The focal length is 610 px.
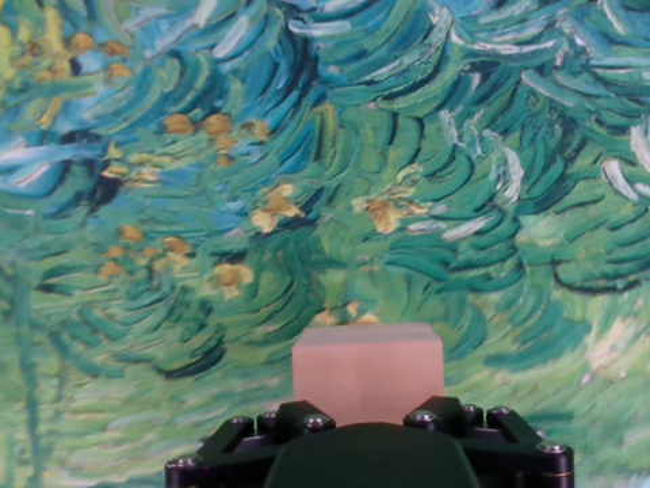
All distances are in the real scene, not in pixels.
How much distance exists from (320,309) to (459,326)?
8.2cm

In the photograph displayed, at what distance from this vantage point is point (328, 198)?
0.350 m

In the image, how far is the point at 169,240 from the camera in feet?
1.155

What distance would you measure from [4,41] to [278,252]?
0.614 ft

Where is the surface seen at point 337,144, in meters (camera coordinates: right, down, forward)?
(0.007, -0.057, 0.349)

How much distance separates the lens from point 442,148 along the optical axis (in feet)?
1.137

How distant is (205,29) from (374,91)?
0.099 metres

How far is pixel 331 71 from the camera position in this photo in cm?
34.7

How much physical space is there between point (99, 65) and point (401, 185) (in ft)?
0.587

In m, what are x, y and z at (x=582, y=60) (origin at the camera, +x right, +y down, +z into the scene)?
(0.148, -0.105, 0.342)

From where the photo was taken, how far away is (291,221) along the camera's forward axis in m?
0.351

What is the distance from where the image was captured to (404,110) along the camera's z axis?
0.346m

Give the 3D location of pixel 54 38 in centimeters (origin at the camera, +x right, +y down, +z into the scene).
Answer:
(-14.7, -11.2, 35.0)

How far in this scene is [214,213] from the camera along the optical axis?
35.2 centimetres

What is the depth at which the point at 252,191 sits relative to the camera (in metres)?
0.351

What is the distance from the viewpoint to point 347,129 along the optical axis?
348mm

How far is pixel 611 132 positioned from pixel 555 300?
10.2 centimetres

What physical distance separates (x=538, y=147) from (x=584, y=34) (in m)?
0.069
